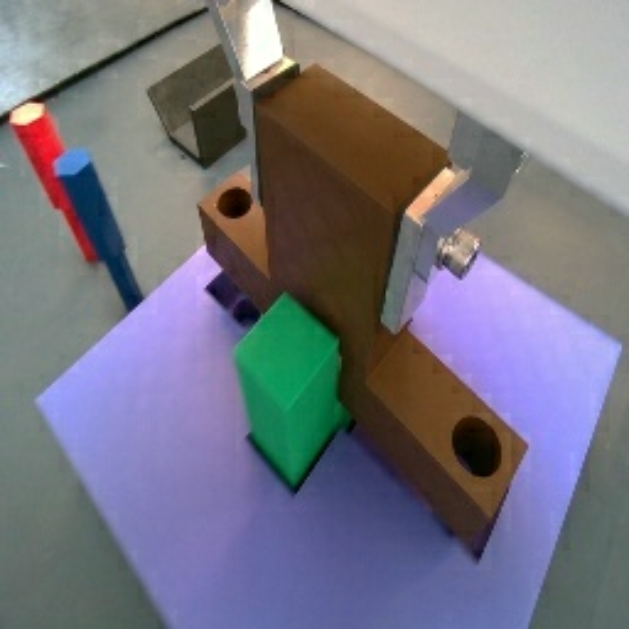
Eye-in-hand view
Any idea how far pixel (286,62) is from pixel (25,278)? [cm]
29.5
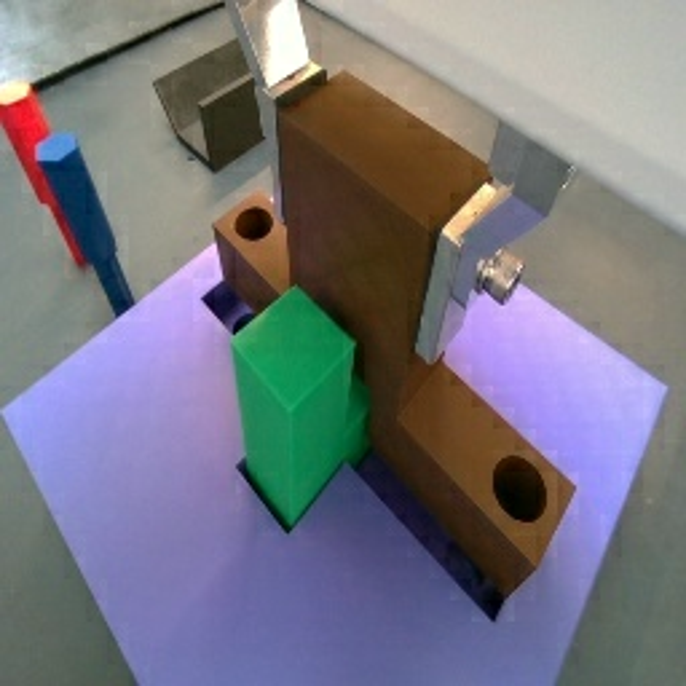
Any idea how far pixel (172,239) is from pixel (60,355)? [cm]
10.5
